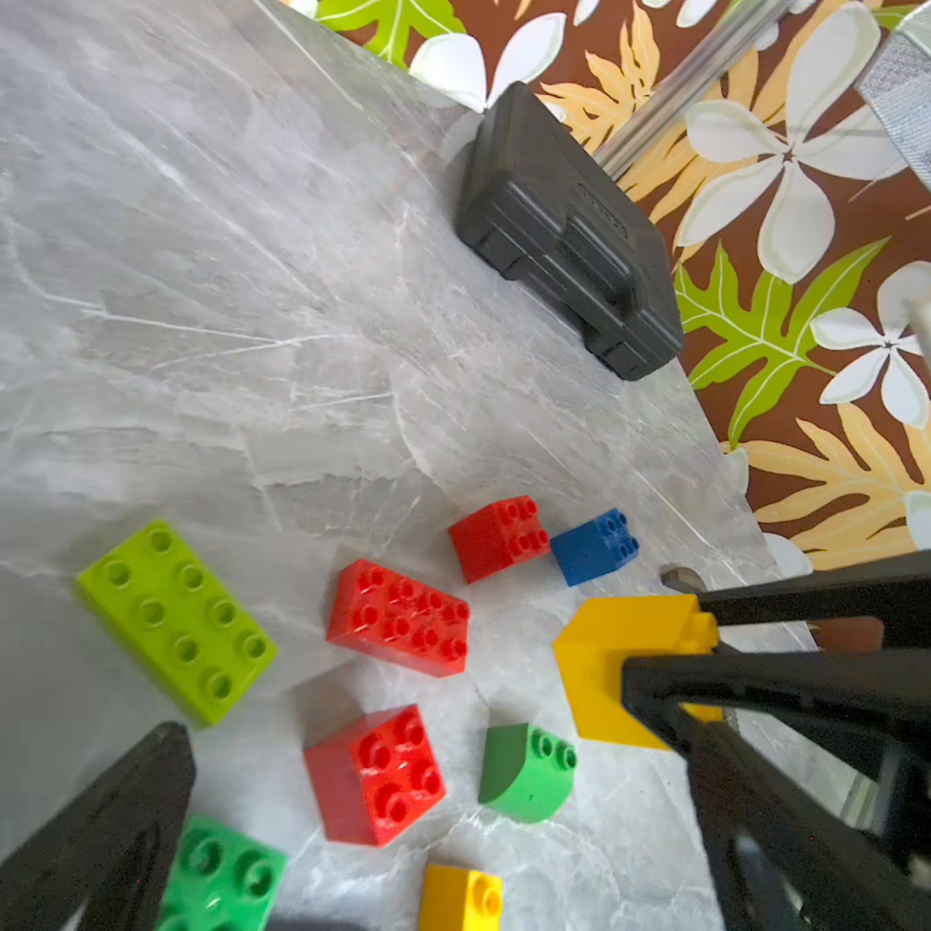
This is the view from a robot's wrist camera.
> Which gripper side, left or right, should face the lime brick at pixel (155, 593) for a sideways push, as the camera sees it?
left
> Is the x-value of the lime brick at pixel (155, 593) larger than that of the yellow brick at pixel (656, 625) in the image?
no
